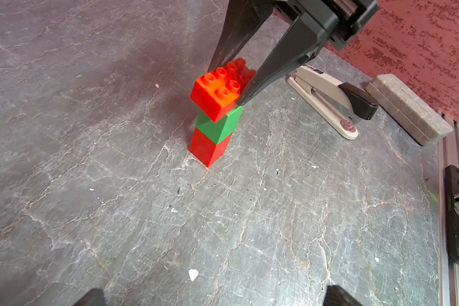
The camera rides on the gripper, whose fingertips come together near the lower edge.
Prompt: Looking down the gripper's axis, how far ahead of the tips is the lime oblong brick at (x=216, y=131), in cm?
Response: Approximately 15.7 cm.

